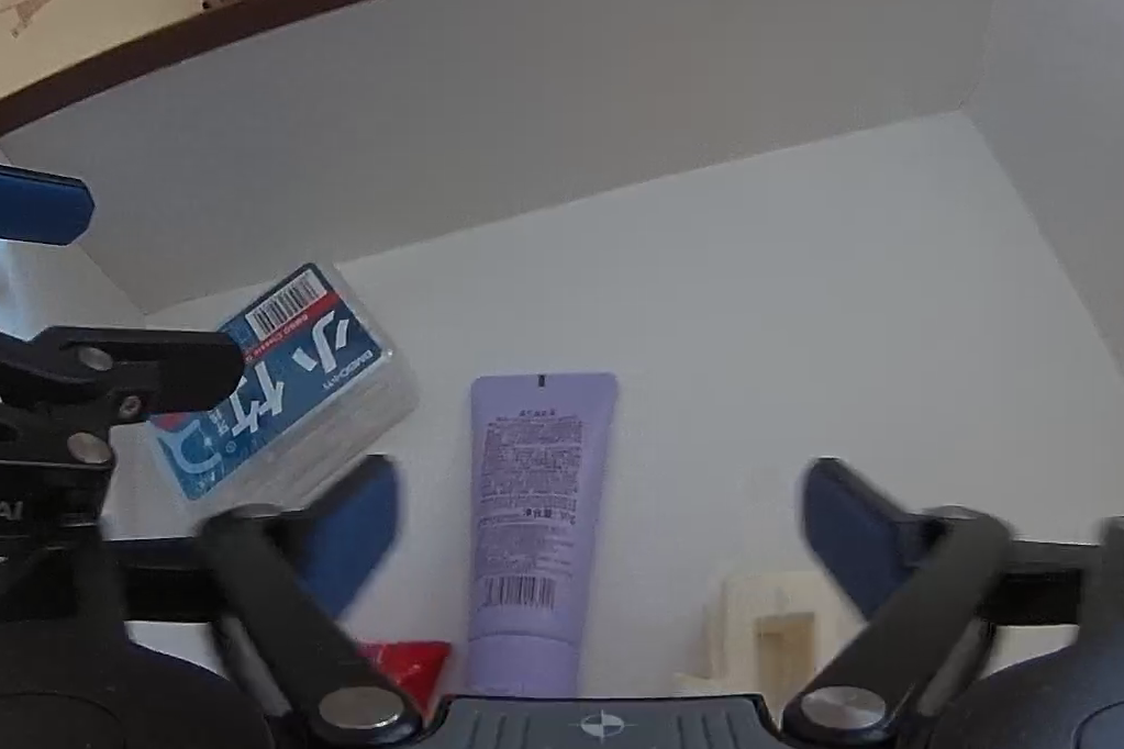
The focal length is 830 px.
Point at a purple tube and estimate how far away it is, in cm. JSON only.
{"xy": [538, 428], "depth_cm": 23.9}
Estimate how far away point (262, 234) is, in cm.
26.7
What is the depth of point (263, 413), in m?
0.226
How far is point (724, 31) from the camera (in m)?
0.248
